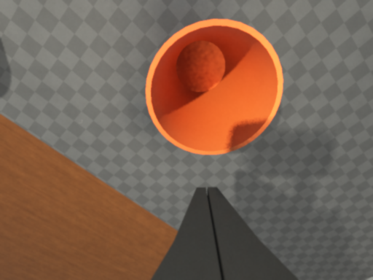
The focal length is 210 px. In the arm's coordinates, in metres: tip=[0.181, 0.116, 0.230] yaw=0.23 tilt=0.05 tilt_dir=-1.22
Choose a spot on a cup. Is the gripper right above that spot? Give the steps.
Cup: pixel (214, 87)
Going straight down, the gripper lands at: (193, 108)
Error right in the image ~ 0.023 m
Error up in the image ~ 0.025 m
Image right, in the arm's axes = (cos(yaw), sin(yaw)) = (cos(0.23), sin(0.23)) = (0.974, 0.228)
Image up, in the arm's axes = (-sin(yaw), cos(yaw)) = (-0.228, 0.974)
Move = error right * image right + error up * image up = 0.023 * (0.974, 0.228) + 0.025 * (-0.228, 0.974) = (0.017, 0.030) m
New position = tip + move = (0.181, 0.116) + (0.017, 0.030) = (0.198, 0.146) m
Length of the move = sqrt(0.017**2 + 0.030**2) = 0.034 m
Lined up (within 0.02 m)? 0.034 >= 0.02, so no
